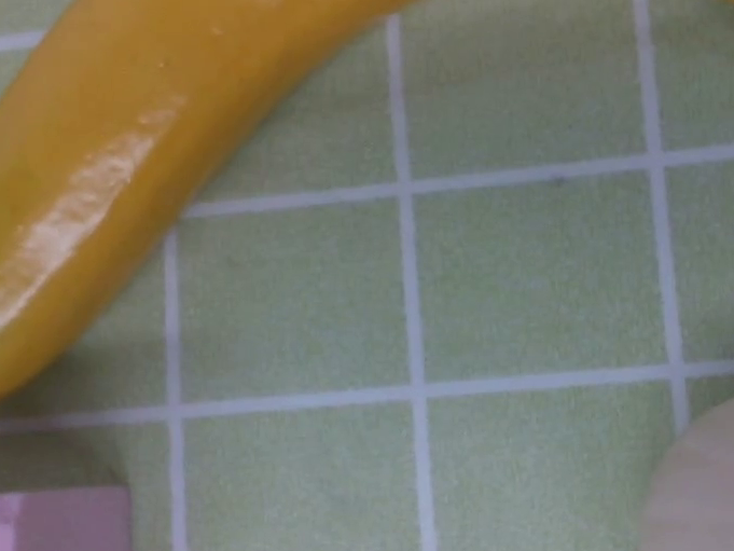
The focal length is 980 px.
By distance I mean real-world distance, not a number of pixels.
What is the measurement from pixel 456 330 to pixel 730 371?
0.168 feet

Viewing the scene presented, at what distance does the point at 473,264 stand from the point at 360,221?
0.080ft

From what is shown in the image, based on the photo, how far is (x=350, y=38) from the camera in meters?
0.202

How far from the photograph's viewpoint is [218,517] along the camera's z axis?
0.192m

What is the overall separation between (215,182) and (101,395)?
4.8 centimetres

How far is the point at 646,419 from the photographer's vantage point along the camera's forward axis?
6.80 inches

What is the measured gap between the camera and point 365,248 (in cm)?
19.3

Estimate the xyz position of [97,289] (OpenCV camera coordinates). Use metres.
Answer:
(-0.049, 0.003, 0.188)

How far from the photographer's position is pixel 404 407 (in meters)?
0.186

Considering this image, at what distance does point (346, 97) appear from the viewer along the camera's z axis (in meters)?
0.200

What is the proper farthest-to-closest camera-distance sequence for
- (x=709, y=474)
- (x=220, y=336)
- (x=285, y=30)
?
(x=220, y=336) > (x=285, y=30) > (x=709, y=474)

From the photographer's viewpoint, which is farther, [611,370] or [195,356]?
[195,356]

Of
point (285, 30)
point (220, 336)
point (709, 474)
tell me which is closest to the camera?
point (709, 474)

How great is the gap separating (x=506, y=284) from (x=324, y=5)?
0.059m

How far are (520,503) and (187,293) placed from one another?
0.079 metres

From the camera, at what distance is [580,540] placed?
17.2 cm

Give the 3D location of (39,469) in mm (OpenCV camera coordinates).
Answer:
(-65, 39, 204)

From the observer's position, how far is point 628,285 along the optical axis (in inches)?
7.00

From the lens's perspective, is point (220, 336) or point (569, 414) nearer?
point (569, 414)

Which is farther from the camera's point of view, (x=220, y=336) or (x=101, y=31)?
(x=220, y=336)

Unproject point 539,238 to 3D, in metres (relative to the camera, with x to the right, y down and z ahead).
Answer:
(0.033, -0.007, 0.184)

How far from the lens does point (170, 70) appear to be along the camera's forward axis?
0.572ft
